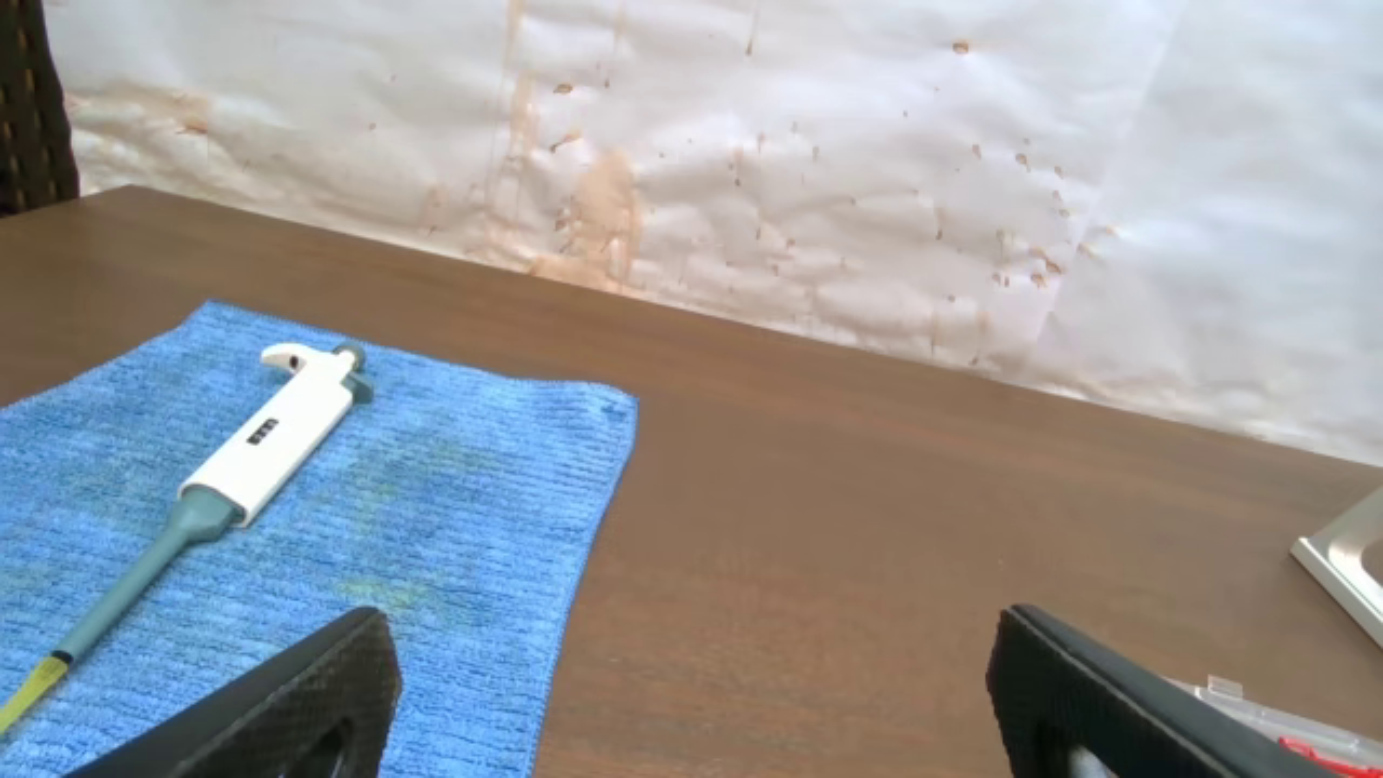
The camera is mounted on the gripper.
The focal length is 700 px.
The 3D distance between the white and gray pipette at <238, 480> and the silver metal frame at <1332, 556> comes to 63.3 centimetres.
